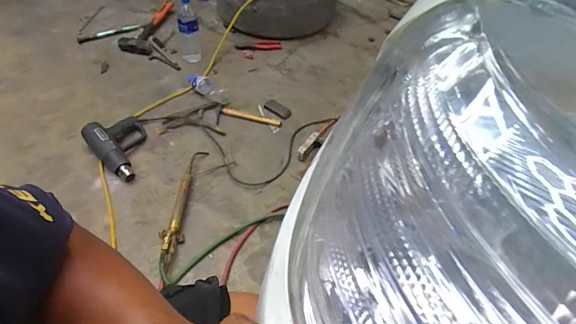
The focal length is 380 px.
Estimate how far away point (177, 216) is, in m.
1.018
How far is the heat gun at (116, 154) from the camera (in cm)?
115.0
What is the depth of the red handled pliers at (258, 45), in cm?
161.8
